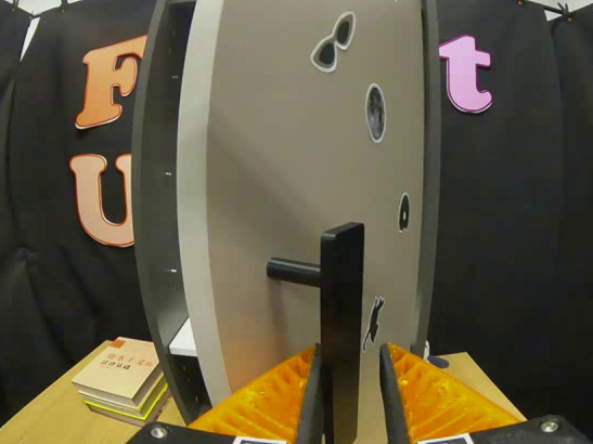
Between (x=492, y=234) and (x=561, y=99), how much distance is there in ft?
1.978

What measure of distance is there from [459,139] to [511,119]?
0.675 feet

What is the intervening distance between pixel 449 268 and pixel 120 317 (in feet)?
3.487

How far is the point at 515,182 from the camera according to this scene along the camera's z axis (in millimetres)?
956

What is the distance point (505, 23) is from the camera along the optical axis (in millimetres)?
879

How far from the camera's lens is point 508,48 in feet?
2.932

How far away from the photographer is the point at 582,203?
0.840 metres

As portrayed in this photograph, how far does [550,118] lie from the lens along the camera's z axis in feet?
2.962

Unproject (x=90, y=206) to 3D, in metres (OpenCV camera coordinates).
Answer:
(-0.646, -0.044, 0.975)

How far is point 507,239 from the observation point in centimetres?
98.2

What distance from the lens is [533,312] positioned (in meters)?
0.999

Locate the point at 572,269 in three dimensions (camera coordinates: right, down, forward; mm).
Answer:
(867, 193, 874)

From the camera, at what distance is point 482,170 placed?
3.175ft

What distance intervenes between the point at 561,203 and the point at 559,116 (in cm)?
34.4

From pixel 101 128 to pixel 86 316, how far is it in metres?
0.699

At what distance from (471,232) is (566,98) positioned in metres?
0.636

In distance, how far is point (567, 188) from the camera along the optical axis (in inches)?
35.54

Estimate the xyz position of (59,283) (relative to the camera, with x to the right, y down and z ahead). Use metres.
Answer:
(-0.814, 0.247, 0.993)

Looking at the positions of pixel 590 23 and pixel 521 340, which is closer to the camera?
pixel 590 23
